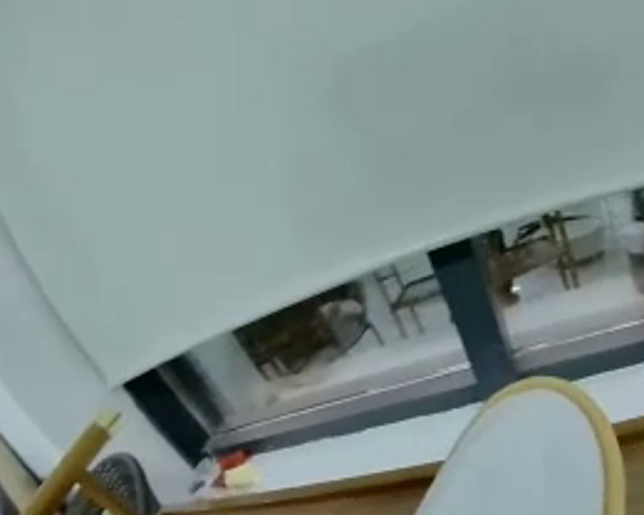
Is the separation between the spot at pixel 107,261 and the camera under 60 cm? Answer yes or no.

No

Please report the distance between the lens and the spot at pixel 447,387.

74.4 cm

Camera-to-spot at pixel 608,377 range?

56.3 cm

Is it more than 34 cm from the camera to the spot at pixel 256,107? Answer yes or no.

Yes

